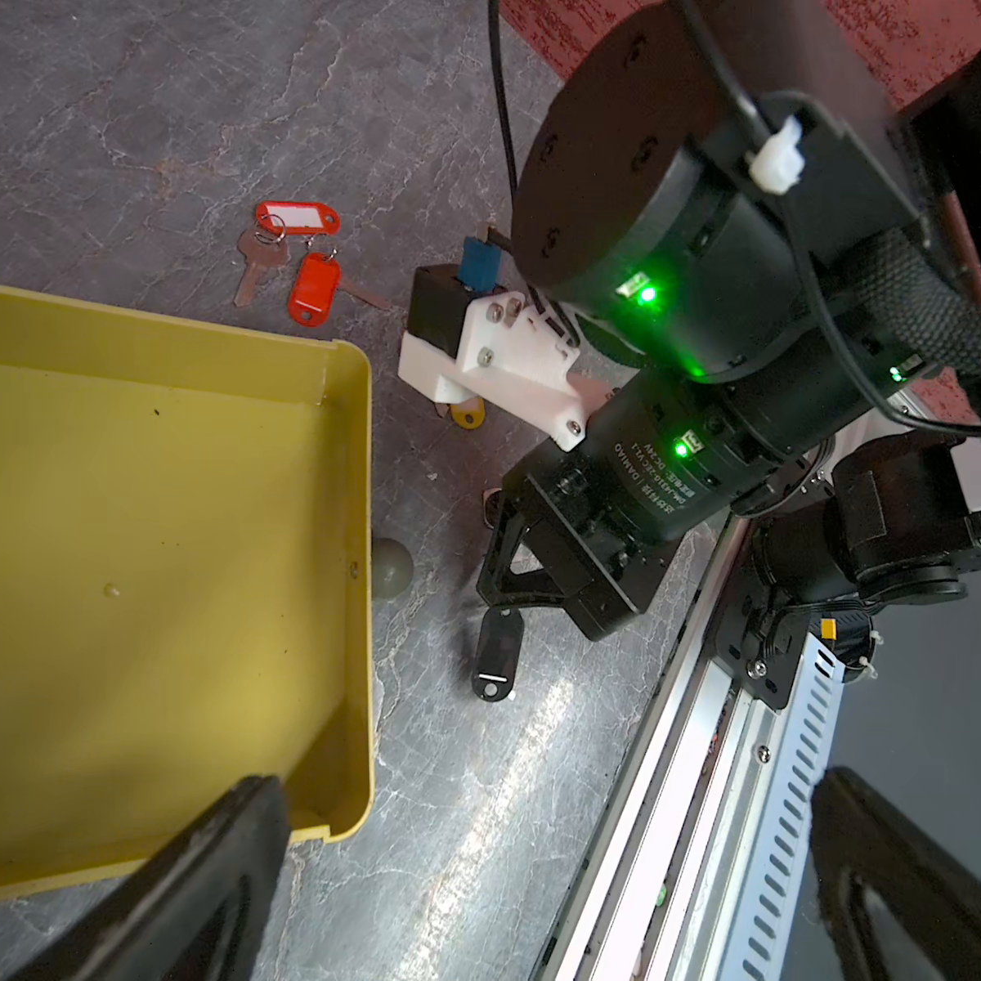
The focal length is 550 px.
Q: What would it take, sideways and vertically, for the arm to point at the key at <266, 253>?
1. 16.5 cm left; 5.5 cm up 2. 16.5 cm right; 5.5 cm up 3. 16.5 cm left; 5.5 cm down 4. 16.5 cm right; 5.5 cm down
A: 1
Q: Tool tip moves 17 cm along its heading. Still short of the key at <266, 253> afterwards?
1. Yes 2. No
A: 1
